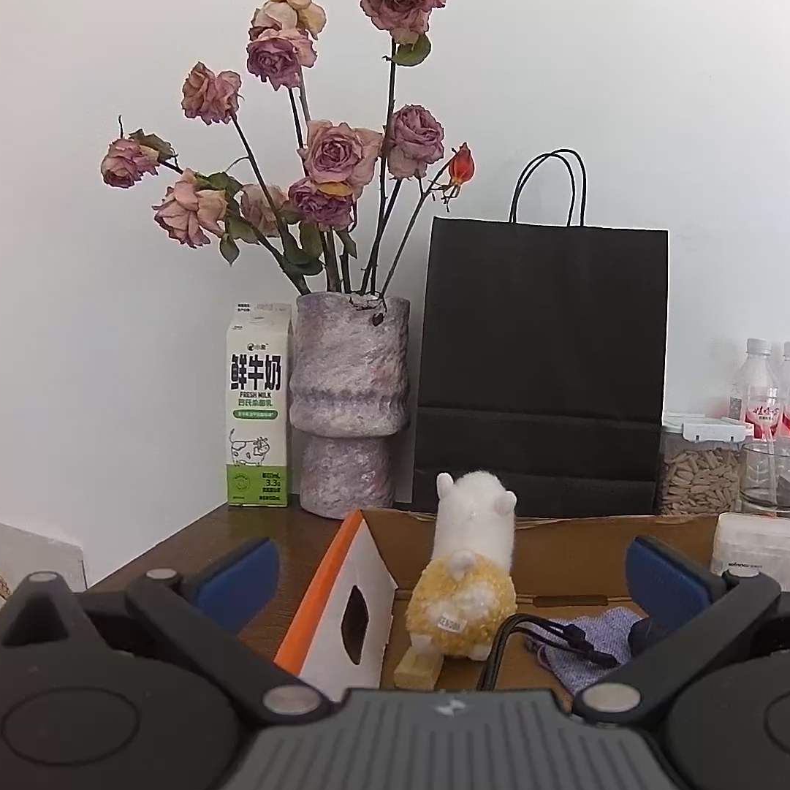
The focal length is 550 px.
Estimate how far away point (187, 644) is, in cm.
6.9
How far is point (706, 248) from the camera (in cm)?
62.0
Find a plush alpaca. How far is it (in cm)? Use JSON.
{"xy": [463, 594], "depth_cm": 25.0}
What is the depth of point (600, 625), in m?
0.34
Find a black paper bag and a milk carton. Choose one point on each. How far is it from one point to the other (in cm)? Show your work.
Black paper bag: pixel (540, 386), depth ≈ 54.3 cm
Milk carton: pixel (260, 327), depth ≈ 57.7 cm
Gap in the image plane ≈ 30.9 cm
Depth gap = 57.7 − 54.3 = 3.4 cm
Straight-line distance = √(gap in the image plane² + depth gap²) = √(30.9² + 3.4²) = 31.1 cm
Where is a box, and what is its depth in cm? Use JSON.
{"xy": [346, 637], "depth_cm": 25.1}
